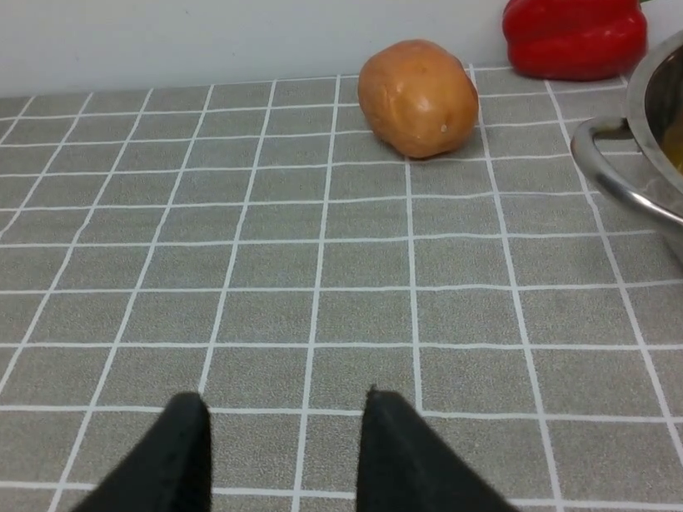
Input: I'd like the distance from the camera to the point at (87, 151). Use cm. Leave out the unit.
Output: 37.8
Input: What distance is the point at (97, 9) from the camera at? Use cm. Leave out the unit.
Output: 41.1
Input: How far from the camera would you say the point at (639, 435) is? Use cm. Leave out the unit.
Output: 24.8
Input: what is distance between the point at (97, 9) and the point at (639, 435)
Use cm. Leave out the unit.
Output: 34.1
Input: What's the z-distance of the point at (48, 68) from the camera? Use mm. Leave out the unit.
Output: 432
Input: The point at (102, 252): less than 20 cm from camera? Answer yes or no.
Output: no
